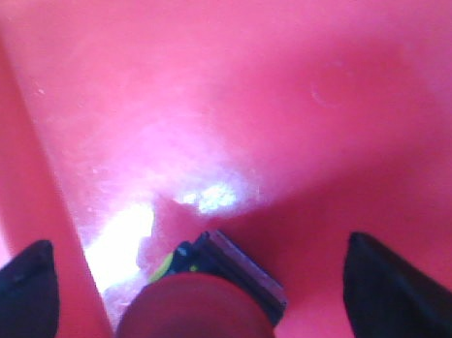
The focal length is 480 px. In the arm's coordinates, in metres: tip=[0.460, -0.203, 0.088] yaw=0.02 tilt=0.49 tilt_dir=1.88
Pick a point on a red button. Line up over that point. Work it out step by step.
Red button: pixel (197, 330)
Spot straight below the gripper: (210, 274)
Gap right in the image ≈ -0.001 m
Gap up in the image ≈ -0.009 m
Image right, in the arm's axes = (cos(yaw), sin(yaw)) = (cos(0.02), sin(0.02)) = (1.000, 0.020)
Image up, in the arm's axes = (-sin(yaw), cos(yaw)) = (-0.020, 1.000)
Move = gap right × image right + gap up × image up = -0.001 × (1.000, 0.020) + (-0.009) × (-0.020, 1.000) = (-0.001, -0.009) m
New position = tip + move = (0.460, -0.203) + (-0.001, -0.009) = (0.459, -0.212) m
Length of the move = √((-0.001)² + (-0.009)²) = 0.009 m
Already lined up (within 0.02 m)? 0.009 < 0.02, so yes
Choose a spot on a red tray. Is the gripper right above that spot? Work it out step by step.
Red tray: pixel (299, 78)
Spot straight below the gripper: (210, 274)
Gap right in the image ≈ 0.025 m
Gap up in the image ≈ 0.062 m
Image right, in the arm's axes = (cos(yaw), sin(yaw)) = (cos(0.02), sin(0.02)) = (1.000, 0.020)
Image up, in the arm's axes = (-sin(yaw), cos(yaw)) = (-0.020, 1.000)
Move = gap right × image right + gap up × image up = 0.025 × (1.000, 0.020) + 0.062 × (-0.020, 1.000) = (0.024, 0.062) m
New position = tip + move = (0.460, -0.203) + (0.024, 0.062) = (0.484, -0.141) m
Length of the move = √(0.024² + 0.062²) = 0.066 m
Lined up (within 0.02 m)? 0.066 ≥ 0.02, so no
